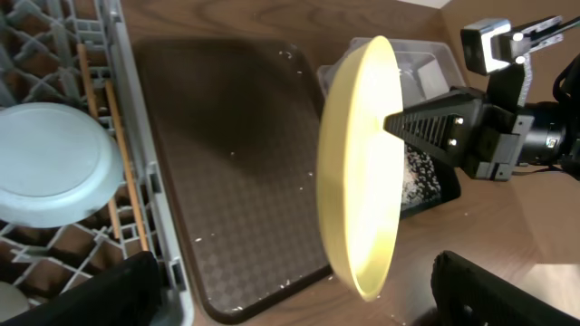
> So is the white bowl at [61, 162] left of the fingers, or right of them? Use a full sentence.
The lateral correction needed for the white bowl at [61, 162] is to the left.
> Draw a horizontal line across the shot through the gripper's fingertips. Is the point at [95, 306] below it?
Yes.
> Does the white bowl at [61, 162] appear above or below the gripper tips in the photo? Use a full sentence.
The white bowl at [61, 162] appears above the gripper tips in the photo.
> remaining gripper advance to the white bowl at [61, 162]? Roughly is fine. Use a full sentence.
The approach-axis offset between the TCP and the white bowl at [61, 162] is 6 inches.
